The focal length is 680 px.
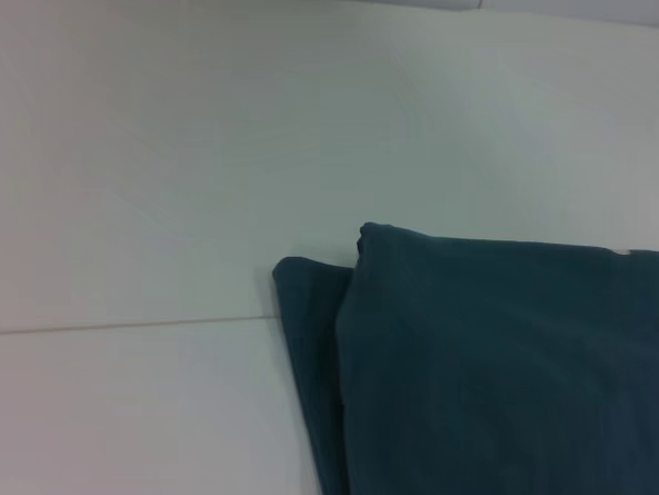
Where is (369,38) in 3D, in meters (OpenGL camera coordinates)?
(0.044, 0.230, -0.749)

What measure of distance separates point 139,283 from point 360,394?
0.128m

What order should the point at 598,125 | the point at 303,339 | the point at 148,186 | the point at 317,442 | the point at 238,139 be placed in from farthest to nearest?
the point at 598,125, the point at 238,139, the point at 148,186, the point at 303,339, the point at 317,442

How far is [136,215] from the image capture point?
0.396 metres

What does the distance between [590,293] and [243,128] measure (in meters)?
0.269

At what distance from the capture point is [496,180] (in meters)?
0.517

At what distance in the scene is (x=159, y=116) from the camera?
1.655 feet

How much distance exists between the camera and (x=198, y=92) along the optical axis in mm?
549

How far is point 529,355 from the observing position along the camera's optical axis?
346 mm

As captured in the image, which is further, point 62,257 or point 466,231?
point 466,231

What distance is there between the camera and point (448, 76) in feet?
2.266

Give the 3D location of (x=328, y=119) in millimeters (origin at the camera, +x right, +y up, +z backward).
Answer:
(-1, 104, -553)

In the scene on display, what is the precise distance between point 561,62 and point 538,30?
12.1 cm

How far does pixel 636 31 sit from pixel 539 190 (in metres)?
0.607

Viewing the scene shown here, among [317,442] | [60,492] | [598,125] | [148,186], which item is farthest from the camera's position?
[598,125]

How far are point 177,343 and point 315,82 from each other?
35.7cm

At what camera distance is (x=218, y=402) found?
294mm

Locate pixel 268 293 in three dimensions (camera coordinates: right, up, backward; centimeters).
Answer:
(-3.3, -2.4, -36.1)

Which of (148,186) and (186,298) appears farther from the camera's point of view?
(148,186)

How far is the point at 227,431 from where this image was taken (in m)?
0.283

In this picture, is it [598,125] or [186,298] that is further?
[598,125]

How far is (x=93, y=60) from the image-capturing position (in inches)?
22.21

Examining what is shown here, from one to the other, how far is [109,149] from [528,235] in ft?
0.937
